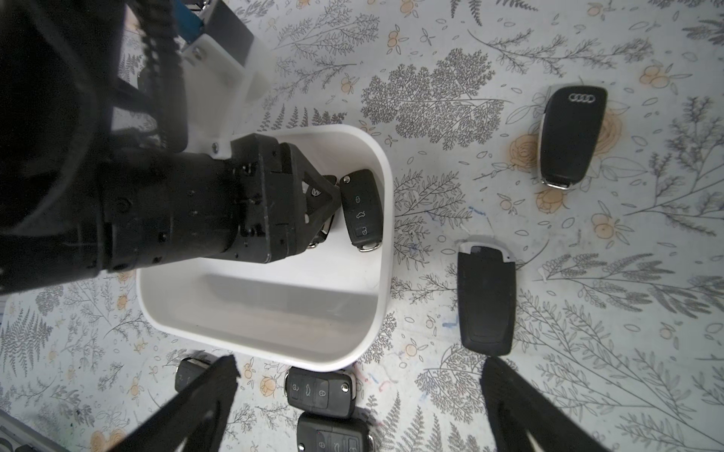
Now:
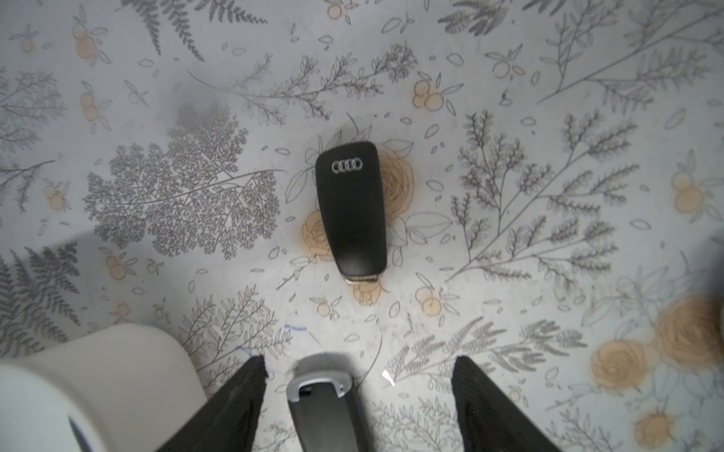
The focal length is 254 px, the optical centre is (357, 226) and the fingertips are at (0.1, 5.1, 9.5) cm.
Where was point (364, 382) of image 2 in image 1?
[519, 270]
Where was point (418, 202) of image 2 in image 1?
[619, 149]
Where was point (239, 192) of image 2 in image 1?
[472, 109]
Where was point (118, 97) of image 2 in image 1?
[414, 37]
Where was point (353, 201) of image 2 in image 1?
[574, 127]
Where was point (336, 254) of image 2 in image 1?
[544, 162]
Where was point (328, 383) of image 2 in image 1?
[498, 250]
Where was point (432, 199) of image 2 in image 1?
[633, 150]
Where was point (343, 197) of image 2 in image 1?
[567, 122]
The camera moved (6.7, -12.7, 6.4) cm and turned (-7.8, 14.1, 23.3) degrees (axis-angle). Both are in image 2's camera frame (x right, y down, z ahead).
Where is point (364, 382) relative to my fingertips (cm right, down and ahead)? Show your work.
In image 1: (519, 270)
Lens distortion: small
With the camera's turn undone = (519, 270) rotated by (7.8, -14.1, -23.3) degrees = (440, 185)
Disparity in y = 185 - 382 = -197 px
Pixels from centre = 185 - 226 = -41 px
Depth = (focal length · move down - pixels from centre · move ahead) / disparity = (254 · (-12.7) - (-41) · 6.4) / (-197) = (-3225.8 - (-262.4)) / (-197) = -2963.4 / (-197) = 15.0 cm
Right of the camera ≈ 0.4 cm
Down from the camera ≈ 8.6 cm
Offset = (right, down, depth) - fingertips = (0.4, 8.6, 15.0) - (0.1, 5.1, 9.5) = (0.3, 3.5, 5.5) cm
If I closed now, would that point be between the fingertips? no
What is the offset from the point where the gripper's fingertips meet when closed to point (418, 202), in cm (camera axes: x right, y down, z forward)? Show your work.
In image 1: (619, 149)
Lens distortion: small
With the camera's turn undone = (619, 149) rotated by (7.8, -14.1, -23.3) degrees = (479, 50)
Disparity in y = 50 - 202 = -152 px
Pixels from centre = 50 - 226 = -176 px
Depth = (focal length · move down - pixels from centre · move ahead) / disparity = (254 · (-12.7) - (-176) · 6.4) / (-152) = (-3225.8 - (-1126.4)) / (-152) = -2099.4 / (-152) = 13.8 cm
Right of the camera = (x - centre x) · depth / focal length = (418 - 357) · 13.8 / 254 = 3.3 cm
Down from the camera = (y - centre y) · depth / focal length = (202 - 226) · 13.8 / 254 = -1.3 cm
Offset = (right, down, depth) - fingertips = (3.3, -1.3, 13.8) - (0.1, 5.1, 9.5) = (3.2, -6.4, 4.3) cm
If I closed now, would that point be between the fingertips? no
